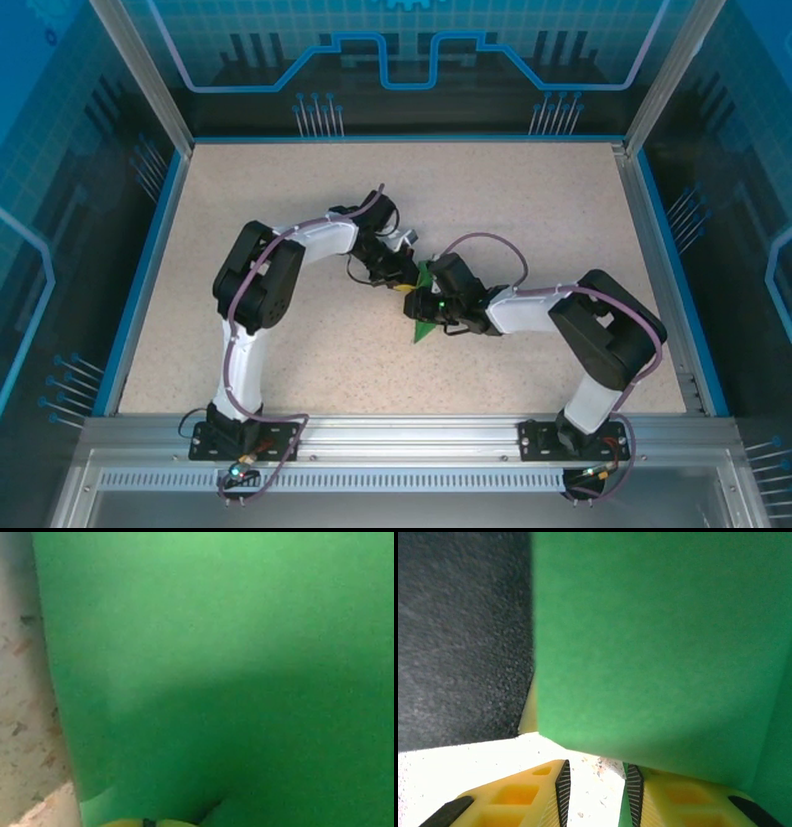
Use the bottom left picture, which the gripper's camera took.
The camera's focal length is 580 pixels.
(1) Estimate the camera's range to the paper @ (334,625).
Solution: 9.2 centimetres
(2) Estimate the camera's range to the surface at (105,625).
Solution: 8.7 centimetres
(3) Estimate the camera's range to the surface at (120,615).
Solution: 8.8 centimetres
(4) Estimate the camera's range to the surface at (33,783).
Solution: 9.5 centimetres
